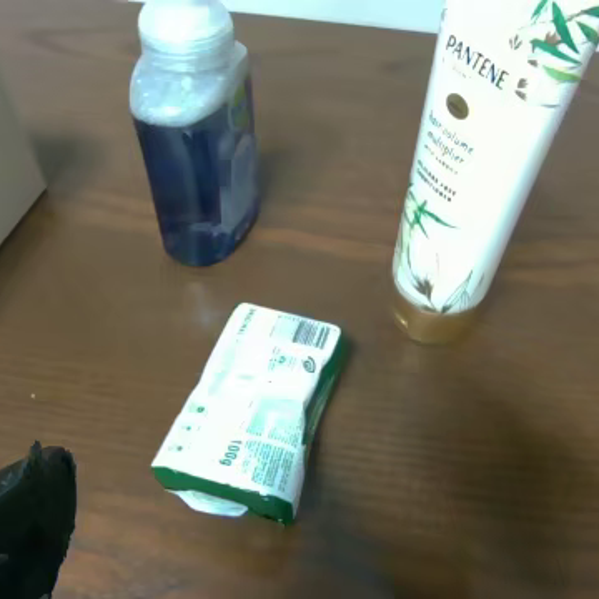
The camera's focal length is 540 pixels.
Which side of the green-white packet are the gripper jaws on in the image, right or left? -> right
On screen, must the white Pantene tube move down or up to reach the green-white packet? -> down
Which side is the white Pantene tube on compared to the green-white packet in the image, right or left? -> right
